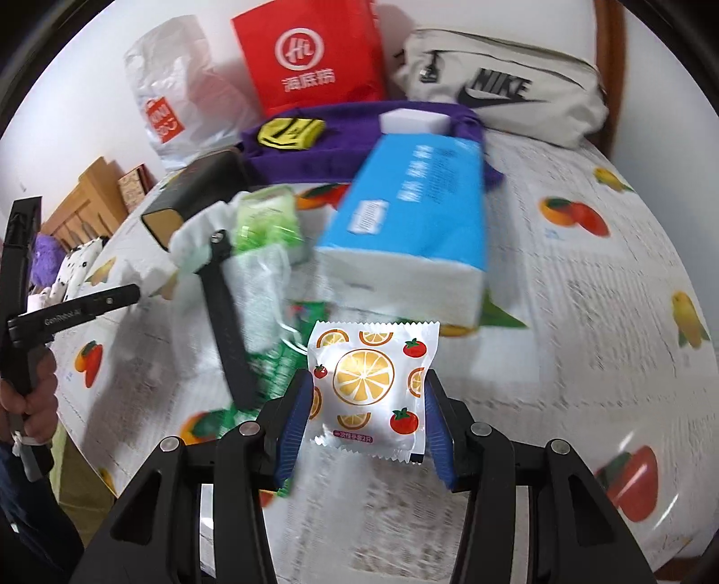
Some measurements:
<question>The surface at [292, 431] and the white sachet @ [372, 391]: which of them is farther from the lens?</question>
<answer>white sachet @ [372, 391]</answer>
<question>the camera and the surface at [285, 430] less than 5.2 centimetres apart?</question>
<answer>nope</answer>
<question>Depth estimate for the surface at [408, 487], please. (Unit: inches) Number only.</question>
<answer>4.5</answer>
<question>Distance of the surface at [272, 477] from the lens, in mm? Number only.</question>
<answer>60</answer>
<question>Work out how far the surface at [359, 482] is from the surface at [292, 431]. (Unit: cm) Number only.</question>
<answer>6.4</answer>
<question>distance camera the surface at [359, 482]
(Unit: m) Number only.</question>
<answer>0.119</answer>
